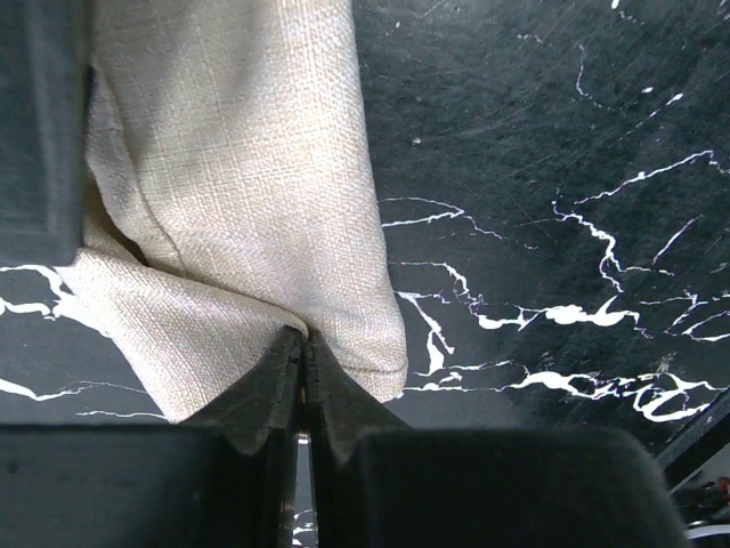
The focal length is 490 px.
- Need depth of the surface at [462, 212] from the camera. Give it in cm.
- Roughly 14.5 cm
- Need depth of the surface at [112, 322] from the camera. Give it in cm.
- Roughly 11.6 cm
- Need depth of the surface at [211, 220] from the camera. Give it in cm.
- Roughly 10.8 cm
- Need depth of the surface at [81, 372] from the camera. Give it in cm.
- Roughly 16.0 cm
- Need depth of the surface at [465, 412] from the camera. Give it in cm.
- Roughly 20.3 cm
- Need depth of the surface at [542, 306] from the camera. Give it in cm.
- Roughly 17.2 cm
